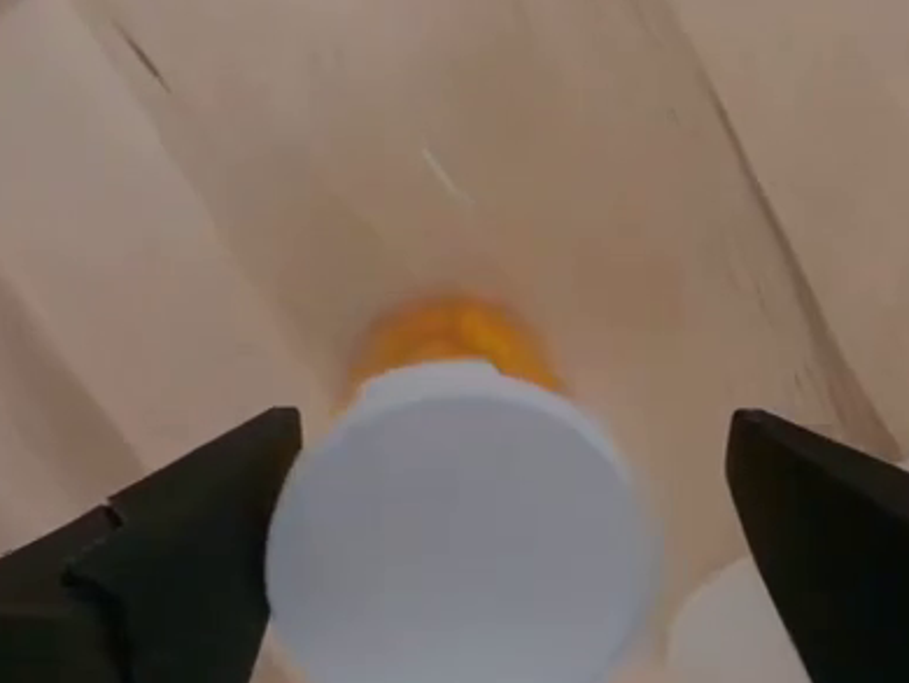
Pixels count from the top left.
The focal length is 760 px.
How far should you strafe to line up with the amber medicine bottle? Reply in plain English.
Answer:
The lateral offset of the amber medicine bottle from the gripper fingertips is 0.010 m to the left.
